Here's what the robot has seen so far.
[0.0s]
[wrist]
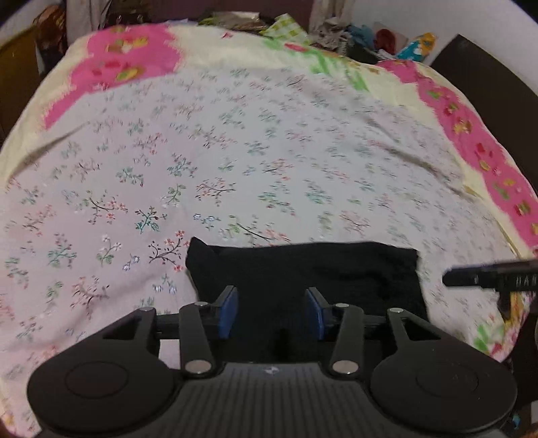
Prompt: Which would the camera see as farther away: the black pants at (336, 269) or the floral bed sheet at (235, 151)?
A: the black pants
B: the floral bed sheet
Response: B

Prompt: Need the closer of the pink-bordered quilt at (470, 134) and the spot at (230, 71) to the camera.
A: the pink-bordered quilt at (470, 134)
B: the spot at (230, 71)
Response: B

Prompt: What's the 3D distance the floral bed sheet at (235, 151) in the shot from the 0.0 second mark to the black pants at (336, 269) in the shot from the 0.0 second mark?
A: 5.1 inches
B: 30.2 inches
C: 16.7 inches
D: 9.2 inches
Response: D

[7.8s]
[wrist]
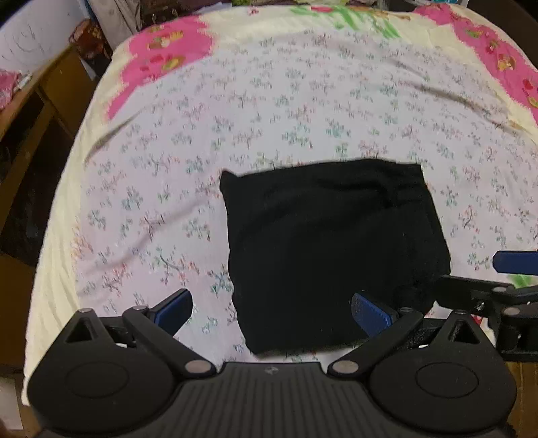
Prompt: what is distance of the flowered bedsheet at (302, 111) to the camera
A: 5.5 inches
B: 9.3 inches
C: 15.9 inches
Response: C

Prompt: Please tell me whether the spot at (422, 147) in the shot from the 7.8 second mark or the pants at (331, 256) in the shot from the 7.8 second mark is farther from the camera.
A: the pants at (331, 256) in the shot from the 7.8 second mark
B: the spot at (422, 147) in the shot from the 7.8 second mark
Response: B

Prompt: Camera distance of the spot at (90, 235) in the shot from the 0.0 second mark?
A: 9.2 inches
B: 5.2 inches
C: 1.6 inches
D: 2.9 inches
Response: A

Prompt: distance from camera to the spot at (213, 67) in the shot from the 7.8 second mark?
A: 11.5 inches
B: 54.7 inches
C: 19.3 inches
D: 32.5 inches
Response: C

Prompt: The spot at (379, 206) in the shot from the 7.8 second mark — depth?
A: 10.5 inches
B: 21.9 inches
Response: A

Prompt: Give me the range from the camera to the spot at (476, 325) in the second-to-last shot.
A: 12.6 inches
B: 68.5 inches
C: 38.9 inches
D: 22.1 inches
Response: A

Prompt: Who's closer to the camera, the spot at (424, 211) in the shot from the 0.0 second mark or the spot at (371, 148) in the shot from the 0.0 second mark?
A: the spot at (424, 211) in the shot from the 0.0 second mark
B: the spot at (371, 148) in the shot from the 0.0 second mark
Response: A

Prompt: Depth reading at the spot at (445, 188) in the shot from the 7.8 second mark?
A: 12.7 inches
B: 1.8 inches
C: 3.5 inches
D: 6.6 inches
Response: A

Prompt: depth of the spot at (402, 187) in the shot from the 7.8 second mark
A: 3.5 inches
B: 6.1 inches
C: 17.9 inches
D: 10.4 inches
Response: D

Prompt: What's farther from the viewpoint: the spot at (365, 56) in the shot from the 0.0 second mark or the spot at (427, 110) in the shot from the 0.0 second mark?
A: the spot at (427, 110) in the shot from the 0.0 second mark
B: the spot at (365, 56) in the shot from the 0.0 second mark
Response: B

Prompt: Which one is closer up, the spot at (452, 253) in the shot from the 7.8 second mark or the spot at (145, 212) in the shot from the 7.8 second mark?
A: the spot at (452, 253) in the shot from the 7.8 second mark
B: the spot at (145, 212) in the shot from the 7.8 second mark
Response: A

